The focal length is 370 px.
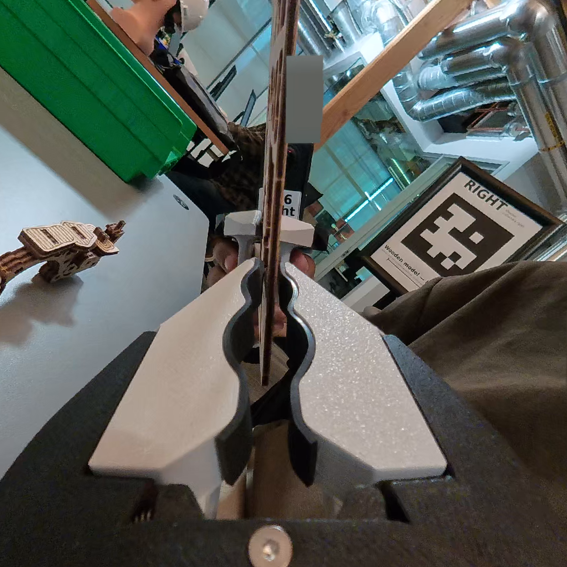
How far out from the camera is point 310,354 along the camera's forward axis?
0.298 ft

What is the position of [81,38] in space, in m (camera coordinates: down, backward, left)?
(-0.250, -0.390, 0.208)

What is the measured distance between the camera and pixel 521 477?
6.3 centimetres

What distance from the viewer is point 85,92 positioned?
0.41m

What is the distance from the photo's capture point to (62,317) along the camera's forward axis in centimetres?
20.0

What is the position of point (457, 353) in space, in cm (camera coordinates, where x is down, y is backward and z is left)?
(6.9, -35.1, -16.8)

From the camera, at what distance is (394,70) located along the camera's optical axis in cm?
279.0

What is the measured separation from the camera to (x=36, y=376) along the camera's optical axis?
161mm

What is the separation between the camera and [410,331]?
1.446 ft

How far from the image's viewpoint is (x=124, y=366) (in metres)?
0.08

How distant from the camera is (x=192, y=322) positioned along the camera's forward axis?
9.8 cm

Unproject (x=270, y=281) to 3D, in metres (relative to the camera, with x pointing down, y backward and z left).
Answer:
(0.000, -0.132, 0.004)

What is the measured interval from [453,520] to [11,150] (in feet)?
1.19
